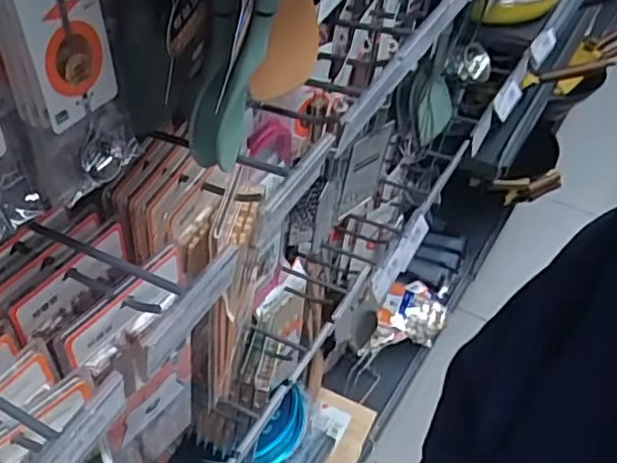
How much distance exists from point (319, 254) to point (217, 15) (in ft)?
2.392

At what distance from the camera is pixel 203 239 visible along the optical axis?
56.4 centimetres

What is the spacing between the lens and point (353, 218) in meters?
1.141

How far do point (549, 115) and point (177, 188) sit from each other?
2191mm

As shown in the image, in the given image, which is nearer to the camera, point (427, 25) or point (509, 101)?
point (427, 25)

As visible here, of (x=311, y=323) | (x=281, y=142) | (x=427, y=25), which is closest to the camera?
(x=427, y=25)

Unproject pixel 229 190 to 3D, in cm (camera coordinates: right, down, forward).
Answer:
(-7.1, -3.5, 56.7)

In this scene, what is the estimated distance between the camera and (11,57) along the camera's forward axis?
370mm

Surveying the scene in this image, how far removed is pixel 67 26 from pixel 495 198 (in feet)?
6.338

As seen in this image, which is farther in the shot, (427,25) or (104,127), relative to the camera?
(427,25)

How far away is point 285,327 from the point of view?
106.2 cm

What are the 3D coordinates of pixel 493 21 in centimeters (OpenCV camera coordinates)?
(40.0, -46.6, 160.6)

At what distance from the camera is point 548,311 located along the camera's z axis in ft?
1.124

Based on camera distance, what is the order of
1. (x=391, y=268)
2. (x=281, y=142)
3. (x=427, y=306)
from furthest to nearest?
1. (x=427, y=306)
2. (x=391, y=268)
3. (x=281, y=142)

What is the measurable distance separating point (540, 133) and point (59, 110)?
2.321 m

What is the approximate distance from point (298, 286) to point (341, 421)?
0.730m

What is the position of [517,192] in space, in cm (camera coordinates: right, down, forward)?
(62.1, -11.0, 215.0)

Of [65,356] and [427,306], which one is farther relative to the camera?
[427,306]

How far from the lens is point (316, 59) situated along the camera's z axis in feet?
2.428

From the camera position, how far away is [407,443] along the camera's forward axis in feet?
5.595

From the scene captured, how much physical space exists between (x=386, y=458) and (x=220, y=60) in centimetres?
145.8

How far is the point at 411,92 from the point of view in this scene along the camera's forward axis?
109.9cm

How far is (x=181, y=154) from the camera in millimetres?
578
